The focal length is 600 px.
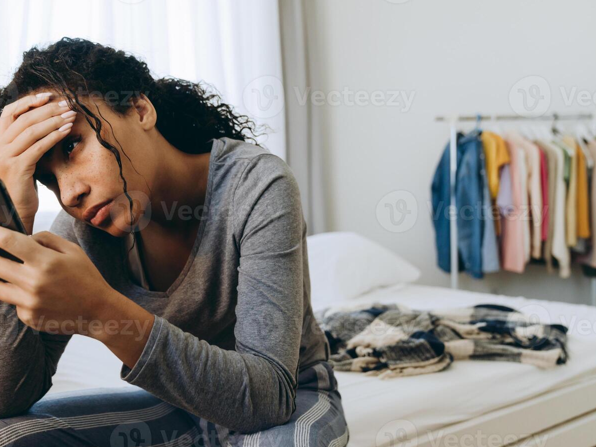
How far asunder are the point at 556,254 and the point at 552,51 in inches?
43.7

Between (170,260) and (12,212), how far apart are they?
36 centimetres

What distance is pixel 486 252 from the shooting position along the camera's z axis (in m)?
2.95

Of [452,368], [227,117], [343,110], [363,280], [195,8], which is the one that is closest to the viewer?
[227,117]

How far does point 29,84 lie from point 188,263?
1.08 ft

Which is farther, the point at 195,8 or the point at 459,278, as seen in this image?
the point at 459,278

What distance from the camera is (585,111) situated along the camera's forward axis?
318cm

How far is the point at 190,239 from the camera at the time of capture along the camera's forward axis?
0.97 m

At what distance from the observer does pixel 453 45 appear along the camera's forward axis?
11.1 ft

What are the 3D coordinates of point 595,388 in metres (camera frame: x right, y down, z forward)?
(0.75, 0.42, 1.51)

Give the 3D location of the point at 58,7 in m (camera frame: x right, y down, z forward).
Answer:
(-0.94, -0.85, 2.36)

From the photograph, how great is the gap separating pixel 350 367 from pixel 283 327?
68cm

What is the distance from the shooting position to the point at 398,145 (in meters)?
3.41

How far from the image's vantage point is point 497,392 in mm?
1344

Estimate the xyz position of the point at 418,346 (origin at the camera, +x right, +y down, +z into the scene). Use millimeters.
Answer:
(282, 288, 1403)

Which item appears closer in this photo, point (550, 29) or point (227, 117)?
point (227, 117)

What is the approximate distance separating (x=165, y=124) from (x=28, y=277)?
1.41 feet

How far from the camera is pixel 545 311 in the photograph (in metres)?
1.89

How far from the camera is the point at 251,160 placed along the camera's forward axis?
2.92 feet

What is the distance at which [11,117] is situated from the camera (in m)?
0.80

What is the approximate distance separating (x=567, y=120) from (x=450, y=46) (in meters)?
0.76

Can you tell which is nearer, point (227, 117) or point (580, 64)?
point (227, 117)

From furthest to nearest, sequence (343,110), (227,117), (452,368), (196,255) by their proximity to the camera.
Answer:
(343,110) > (452,368) > (227,117) > (196,255)
